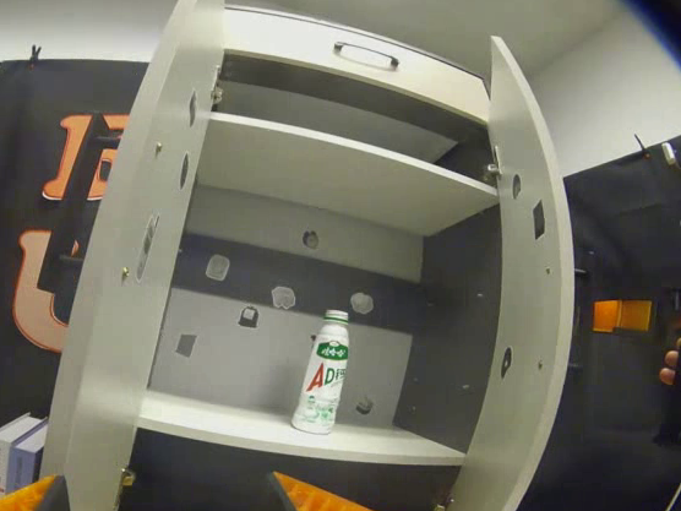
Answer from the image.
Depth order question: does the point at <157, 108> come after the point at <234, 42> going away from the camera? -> no
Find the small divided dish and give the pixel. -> There isn't a small divided dish in this view.
